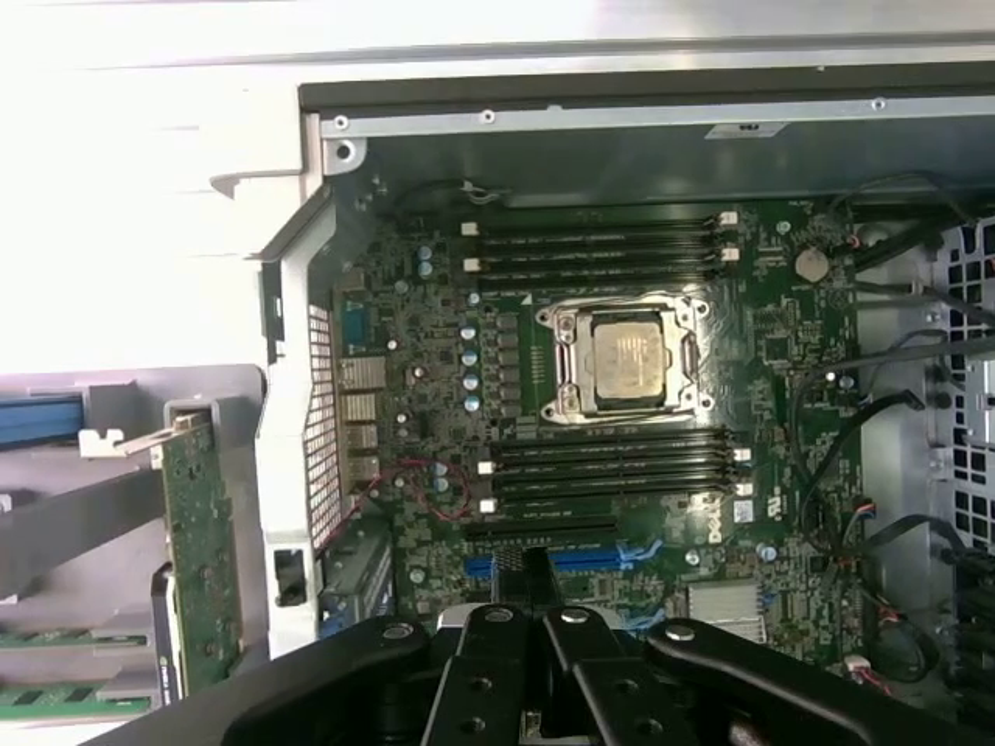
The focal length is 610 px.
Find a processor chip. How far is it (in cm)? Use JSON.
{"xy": [630, 364], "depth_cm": 35.5}
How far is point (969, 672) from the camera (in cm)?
34.3
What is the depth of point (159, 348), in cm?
37.2
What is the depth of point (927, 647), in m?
0.36
